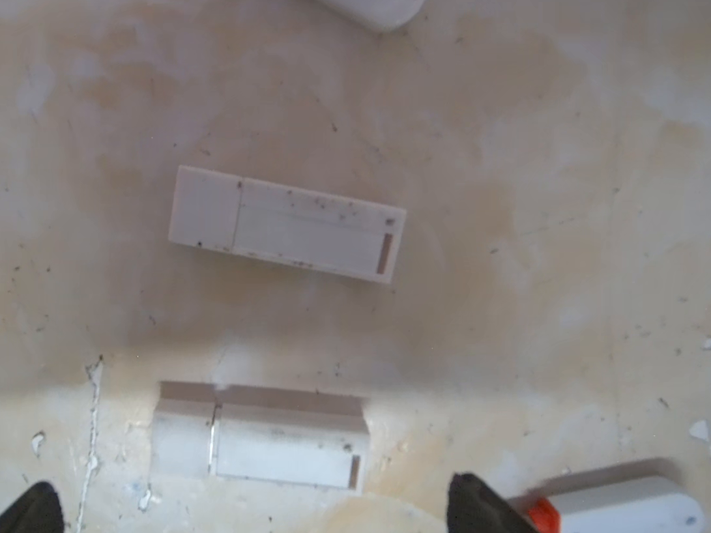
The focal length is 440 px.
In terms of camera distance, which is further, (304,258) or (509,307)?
(509,307)

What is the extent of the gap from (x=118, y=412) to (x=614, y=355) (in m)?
0.138

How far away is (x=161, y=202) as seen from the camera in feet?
0.344

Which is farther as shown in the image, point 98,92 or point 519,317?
point 519,317

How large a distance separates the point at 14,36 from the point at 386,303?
11.4 cm

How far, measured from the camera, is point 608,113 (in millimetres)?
127

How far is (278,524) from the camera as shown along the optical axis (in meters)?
0.130

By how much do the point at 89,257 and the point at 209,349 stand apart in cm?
4.0

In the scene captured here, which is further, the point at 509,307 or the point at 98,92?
the point at 509,307

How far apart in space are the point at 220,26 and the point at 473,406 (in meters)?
0.116

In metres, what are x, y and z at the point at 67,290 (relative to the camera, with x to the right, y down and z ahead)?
(-0.077, 0.006, 0.103)

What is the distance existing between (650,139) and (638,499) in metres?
0.090

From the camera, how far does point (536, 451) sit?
14.2 cm

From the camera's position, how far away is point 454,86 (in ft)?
0.382

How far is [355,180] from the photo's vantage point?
0.115m

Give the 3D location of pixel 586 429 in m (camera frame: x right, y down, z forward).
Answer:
(0.062, 0.042, 0.144)

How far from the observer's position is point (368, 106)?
0.113 meters

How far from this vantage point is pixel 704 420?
15.1 centimetres

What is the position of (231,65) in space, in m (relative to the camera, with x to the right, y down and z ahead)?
(-0.031, -0.046, 0.103)

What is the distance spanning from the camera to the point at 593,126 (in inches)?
4.97

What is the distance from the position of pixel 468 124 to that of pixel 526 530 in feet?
0.272
